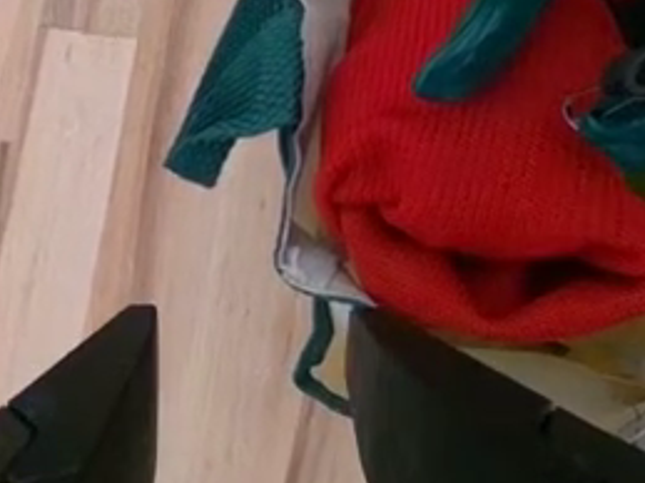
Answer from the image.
[request] Does the camera see pixel <484, 481> from a shorter distance than pixel <586, 297>?
[reply] yes
[request] Identify whichever of pixel <160, 364> and pixel <48, 412> lies farther from the camera. Reply in plain English.
[reply] Pixel <160, 364> is more distant.
[request] What's the distance from my viewpoint to pixel <185, 60> (cm)? Reply in plain English.
[reply] Around 31.8 cm.
[request] Tell me the distance from the viewpoint to pixel <429, 163>. I need it in cm. Reply in plain English.
[reply] Roughly 14.7 cm.
[request] What's the camera's distance to pixel <509, 444> (cm)? Reply in plain English.
[reply] It's about 7.0 cm away.
